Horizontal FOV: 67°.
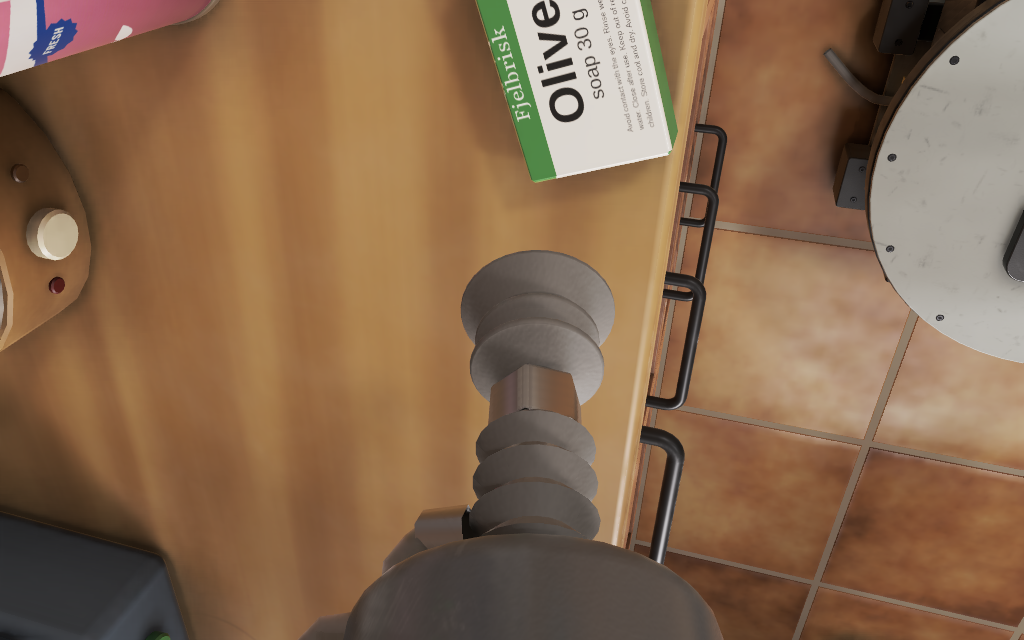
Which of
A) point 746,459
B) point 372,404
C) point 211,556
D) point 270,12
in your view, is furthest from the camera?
point 746,459

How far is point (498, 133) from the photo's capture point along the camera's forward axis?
229mm

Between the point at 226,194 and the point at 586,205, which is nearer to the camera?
the point at 586,205

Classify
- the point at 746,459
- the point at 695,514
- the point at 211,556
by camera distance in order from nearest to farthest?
the point at 211,556 → the point at 746,459 → the point at 695,514

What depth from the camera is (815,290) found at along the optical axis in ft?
3.807

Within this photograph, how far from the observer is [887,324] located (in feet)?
3.795

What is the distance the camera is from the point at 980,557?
1.327 meters

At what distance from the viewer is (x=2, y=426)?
378mm

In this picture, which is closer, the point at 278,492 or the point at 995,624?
the point at 278,492

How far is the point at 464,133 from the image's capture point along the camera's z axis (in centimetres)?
23.2

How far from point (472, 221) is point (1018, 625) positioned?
5.155ft

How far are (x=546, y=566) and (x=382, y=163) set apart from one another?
19.6cm

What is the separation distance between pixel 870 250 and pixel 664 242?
3.259 feet

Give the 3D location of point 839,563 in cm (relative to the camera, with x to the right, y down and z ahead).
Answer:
(60.3, 44.9, 141.9)

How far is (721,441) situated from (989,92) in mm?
751

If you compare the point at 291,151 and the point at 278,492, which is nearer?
the point at 291,151

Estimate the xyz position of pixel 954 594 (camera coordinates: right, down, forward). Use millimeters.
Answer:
(795, 493, 1383)

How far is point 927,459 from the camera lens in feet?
4.122

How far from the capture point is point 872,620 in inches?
57.81

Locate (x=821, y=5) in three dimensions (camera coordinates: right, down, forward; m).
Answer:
(0.388, -0.394, 0.966)

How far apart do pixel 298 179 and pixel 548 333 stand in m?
0.174

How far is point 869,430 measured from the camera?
1.260 metres

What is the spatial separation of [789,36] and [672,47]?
2.951 ft
